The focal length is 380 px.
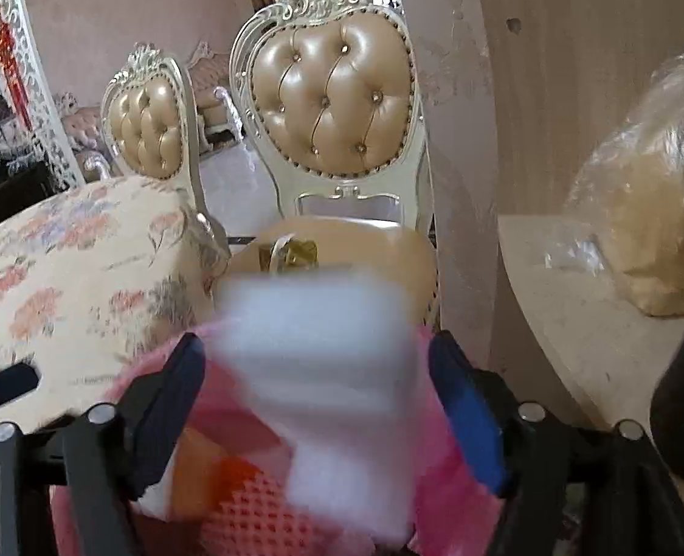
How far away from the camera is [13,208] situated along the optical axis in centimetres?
191.6

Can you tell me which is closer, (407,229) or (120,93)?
(407,229)

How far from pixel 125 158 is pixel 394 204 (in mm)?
1087

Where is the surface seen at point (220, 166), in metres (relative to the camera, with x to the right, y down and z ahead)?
(-1.239, -1.129, 3.564)

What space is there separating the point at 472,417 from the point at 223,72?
5.225m

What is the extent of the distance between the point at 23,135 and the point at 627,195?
3324 millimetres

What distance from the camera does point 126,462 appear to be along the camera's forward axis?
0.209 feet

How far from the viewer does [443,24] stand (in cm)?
20.2

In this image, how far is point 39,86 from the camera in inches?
65.22

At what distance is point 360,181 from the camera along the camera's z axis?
2.911 ft

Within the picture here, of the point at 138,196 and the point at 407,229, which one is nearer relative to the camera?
the point at 138,196

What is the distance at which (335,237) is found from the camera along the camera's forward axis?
2.618 feet

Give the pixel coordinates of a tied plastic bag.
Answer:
[678,221]

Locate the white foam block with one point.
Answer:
(319, 361)

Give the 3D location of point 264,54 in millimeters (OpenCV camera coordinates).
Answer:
(-188, -550, 794)

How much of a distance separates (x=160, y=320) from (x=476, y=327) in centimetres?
29.8

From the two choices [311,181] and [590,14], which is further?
[311,181]

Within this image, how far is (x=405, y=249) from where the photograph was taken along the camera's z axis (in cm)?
77.5

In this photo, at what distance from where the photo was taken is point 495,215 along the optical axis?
0.273 meters

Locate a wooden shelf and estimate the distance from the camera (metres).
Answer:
(593, 306), 0.171 metres
